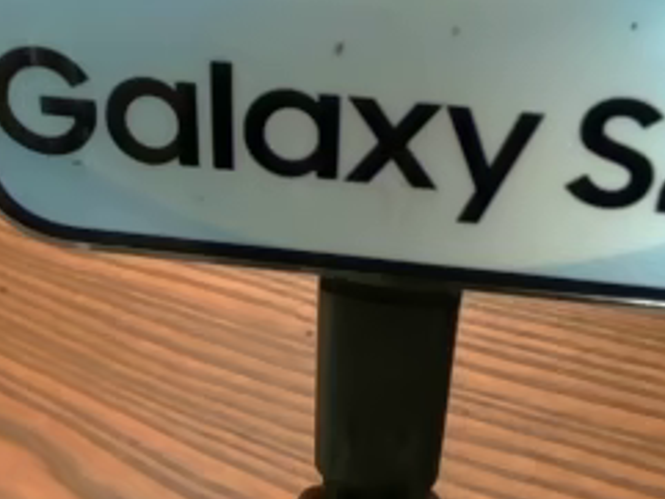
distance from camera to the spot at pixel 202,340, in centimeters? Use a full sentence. Measured from the camera, the spot at pixel 202,340 is 41.8cm away.
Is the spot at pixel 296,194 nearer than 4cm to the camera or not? Nope
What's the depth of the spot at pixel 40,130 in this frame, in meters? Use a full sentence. The spot at pixel 40,130 lies at roughly 0.071m from the camera.
